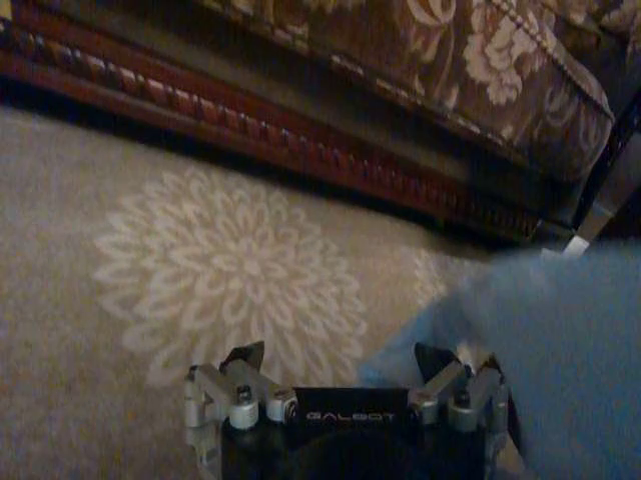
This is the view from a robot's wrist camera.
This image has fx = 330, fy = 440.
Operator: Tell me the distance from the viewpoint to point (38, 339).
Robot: 34.5 centimetres.
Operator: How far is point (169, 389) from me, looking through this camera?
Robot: 37.4 centimetres.
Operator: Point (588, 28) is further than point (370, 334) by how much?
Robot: 30.5 centimetres.
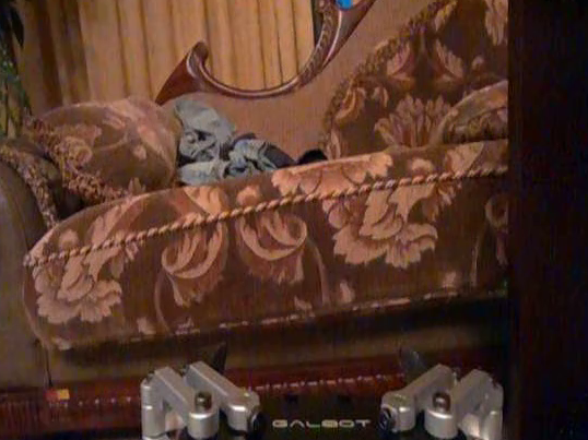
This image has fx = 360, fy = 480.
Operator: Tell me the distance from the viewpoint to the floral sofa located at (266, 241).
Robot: 66.4 centimetres.
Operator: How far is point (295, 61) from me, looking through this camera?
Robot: 219.3 centimetres.
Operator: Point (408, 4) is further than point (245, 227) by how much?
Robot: 86.9 centimetres.
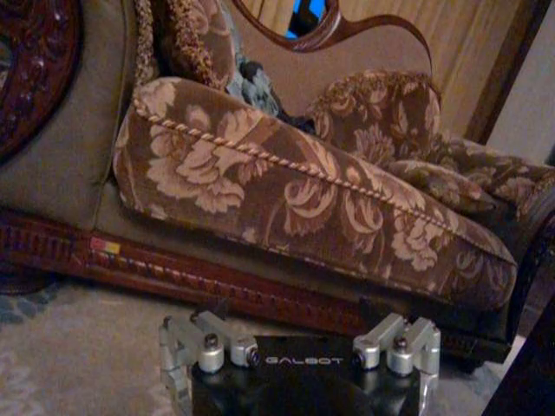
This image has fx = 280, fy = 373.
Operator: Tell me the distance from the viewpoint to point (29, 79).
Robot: 49.5 centimetres.
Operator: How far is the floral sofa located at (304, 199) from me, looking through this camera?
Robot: 65.2 centimetres.
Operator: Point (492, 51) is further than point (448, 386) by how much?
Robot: 146.8 centimetres.
